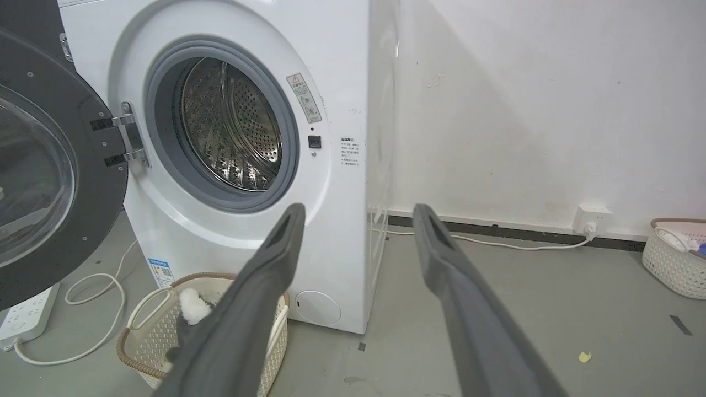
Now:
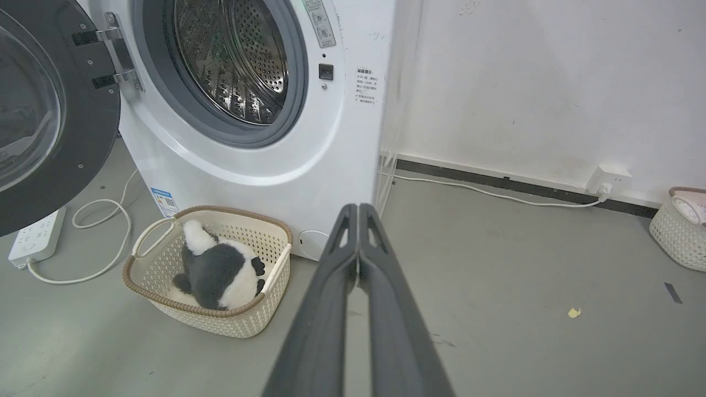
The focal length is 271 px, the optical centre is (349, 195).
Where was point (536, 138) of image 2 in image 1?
[515, 185]
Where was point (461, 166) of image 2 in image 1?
[450, 217]
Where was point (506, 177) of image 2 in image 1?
[495, 225]
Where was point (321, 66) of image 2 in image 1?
[310, 137]
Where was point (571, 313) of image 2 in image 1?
[582, 357]
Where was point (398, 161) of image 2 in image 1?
[390, 217]
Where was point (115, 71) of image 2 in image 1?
[125, 151]
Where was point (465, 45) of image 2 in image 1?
[437, 111]
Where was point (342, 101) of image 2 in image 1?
[330, 165]
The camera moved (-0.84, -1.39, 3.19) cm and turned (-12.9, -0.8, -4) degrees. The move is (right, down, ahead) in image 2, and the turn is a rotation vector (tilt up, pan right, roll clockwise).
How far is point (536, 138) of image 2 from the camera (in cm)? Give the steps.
Match in image 1: (515, 185)
Lens distortion: small
With the camera's turn undone = (515, 185) rotated by (12.9, 0.8, 4) degrees = (528, 134)
Shift in x = 528 - 536 = -8 px, too small to triangulate
Depth ≈ 84.9 cm
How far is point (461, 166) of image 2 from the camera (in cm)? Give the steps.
Match in image 1: (450, 217)
Lens distortion: small
With the camera's turn undone = (450, 217) rotated by (12.9, 0.8, 4) degrees = (455, 163)
Shift in x = 455 - 461 = -6 px, too small to triangulate
Depth ≈ 97.0 cm
